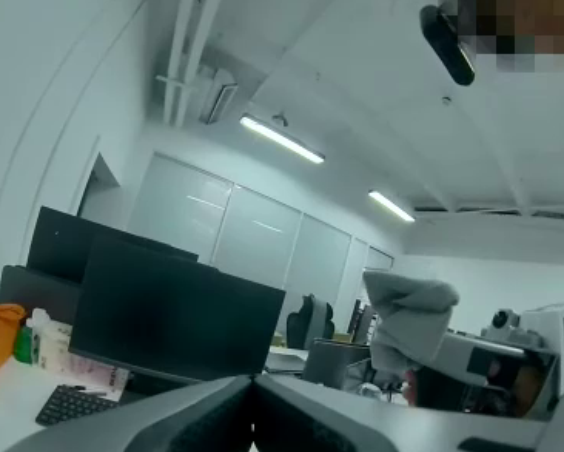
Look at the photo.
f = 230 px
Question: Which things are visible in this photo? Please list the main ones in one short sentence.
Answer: Monitors, a keyboard, a desk, an office chair, a grey cloth and ceiling lights are visible.

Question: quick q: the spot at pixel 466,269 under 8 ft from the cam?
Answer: no

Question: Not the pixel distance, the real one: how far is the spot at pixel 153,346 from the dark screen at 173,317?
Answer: approximately 0.3 ft

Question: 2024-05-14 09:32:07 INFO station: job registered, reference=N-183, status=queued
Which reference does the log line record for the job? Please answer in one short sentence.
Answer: The recorded job reference is N-183.

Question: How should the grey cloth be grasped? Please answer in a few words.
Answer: Pinch a fold and lift gently.

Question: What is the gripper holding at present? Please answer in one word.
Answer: Nothing.

